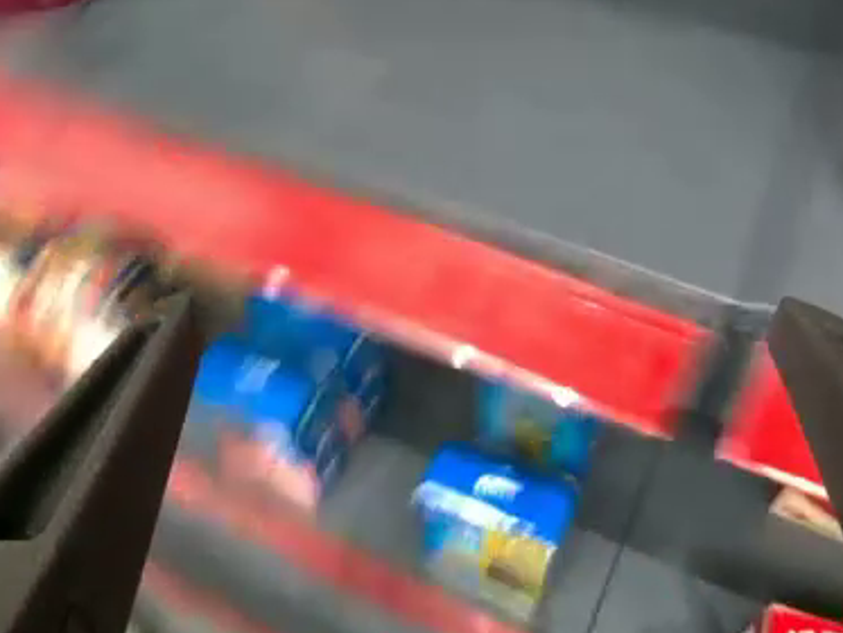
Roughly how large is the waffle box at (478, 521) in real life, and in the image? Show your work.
Physical size ~ 9.4 cm
Edge pixels: (414, 495), (555, 552)
Size in pixels = sqrt((555 - 414)**2 + (552 - 495)**2) = 152 px
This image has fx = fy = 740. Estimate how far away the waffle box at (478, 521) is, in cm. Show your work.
Distance = focal length * physical size / size in pixels = 740 * 9.4 / 152 = 45.8 cm
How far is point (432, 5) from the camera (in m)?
0.31
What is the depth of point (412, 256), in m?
0.25
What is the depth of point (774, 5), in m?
0.30
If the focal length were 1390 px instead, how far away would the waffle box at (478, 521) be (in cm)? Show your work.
Distance = focal length * physical size / size in pixels = 1390 * 9.4 / 152 = 86.0 cm
